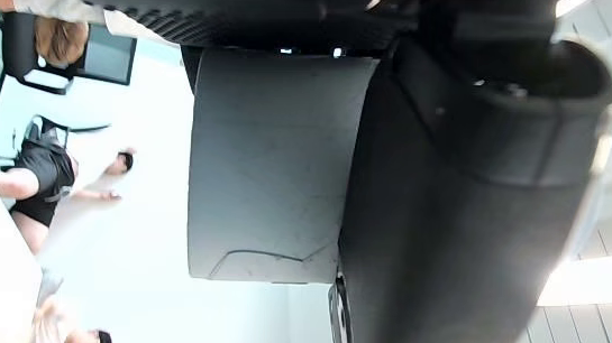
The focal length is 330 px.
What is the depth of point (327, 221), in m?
0.078
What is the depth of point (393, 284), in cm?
5.4
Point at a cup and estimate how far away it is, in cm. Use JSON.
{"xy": [274, 164], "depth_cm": 7.6}
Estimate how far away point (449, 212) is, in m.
0.045
